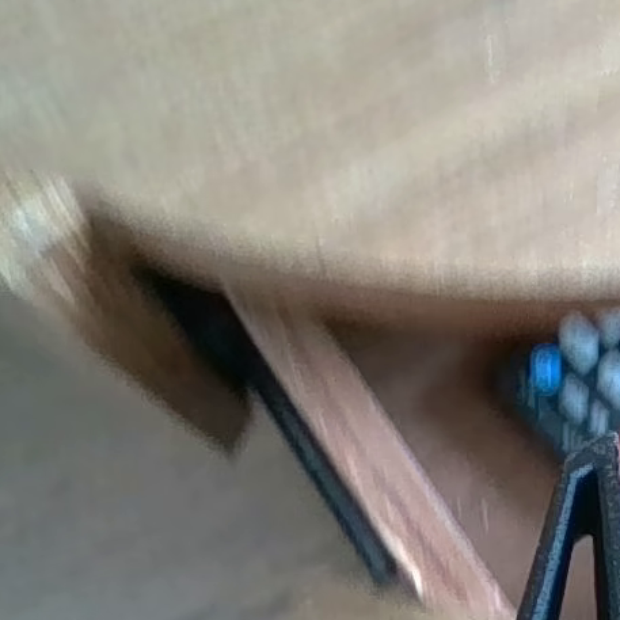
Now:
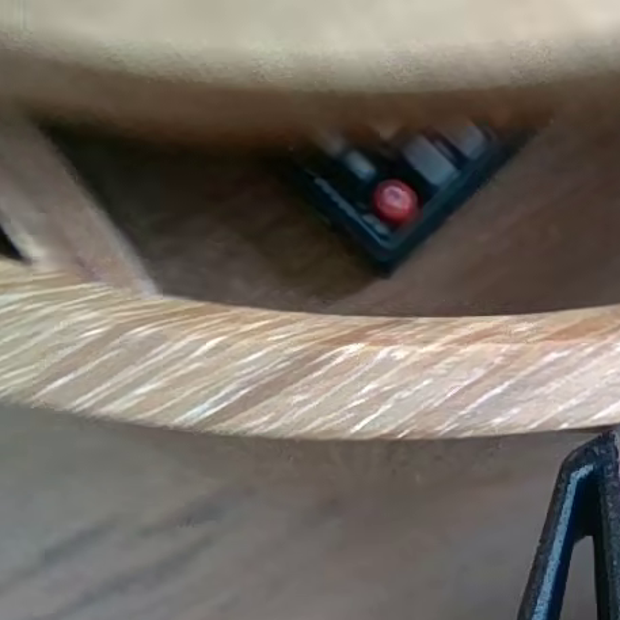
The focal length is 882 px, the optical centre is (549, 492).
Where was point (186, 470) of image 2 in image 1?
[283, 560]
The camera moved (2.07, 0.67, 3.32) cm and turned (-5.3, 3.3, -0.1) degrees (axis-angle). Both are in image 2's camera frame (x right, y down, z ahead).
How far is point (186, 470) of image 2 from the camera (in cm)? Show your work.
Same point in image 1: (283, 560)
Lens distortion: small
Corrected for the turn = (283, 560) rotated by (5.3, -3.3, 0.1) degrees = (227, 478)
Disparity in x = 227 - 186 = 41 px
Pixels from centre = 227 - 549 = -322 px
Depth = (focal length * move right - pixels from centre * move ahead) / disparity = (882 * 2.07 - (-322) * 3.32) / 41 = (1825.74 - (-1069.04)) / 41 = 2894.78 / 41 = 70.6 cm
